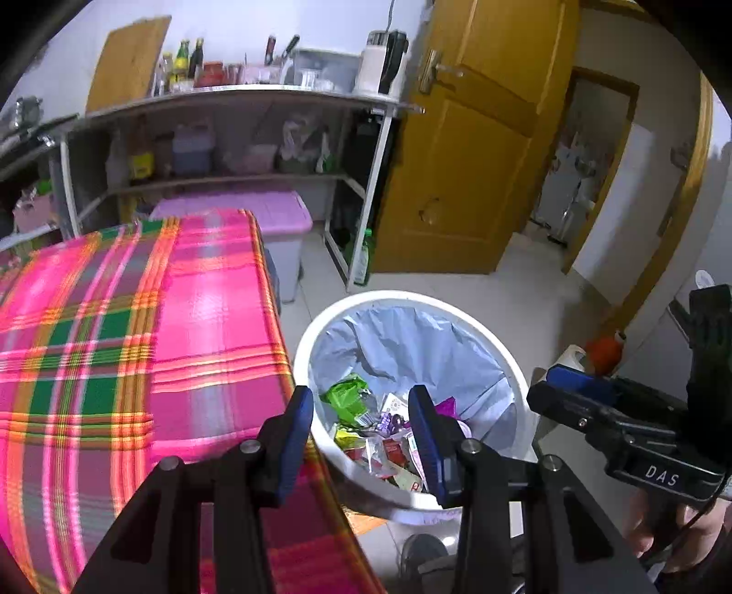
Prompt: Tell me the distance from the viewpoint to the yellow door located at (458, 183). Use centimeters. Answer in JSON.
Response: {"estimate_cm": 104.8}

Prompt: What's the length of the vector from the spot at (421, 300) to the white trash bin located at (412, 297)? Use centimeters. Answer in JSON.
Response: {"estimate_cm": 1.1}

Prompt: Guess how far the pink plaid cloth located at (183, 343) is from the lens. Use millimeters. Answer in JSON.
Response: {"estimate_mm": 188}

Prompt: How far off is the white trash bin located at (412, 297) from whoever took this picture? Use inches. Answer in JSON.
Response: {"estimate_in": 13.4}

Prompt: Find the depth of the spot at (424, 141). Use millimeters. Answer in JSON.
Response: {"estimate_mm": 872}

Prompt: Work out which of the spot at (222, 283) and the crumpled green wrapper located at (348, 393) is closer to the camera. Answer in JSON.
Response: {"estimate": "spot at (222, 283)"}

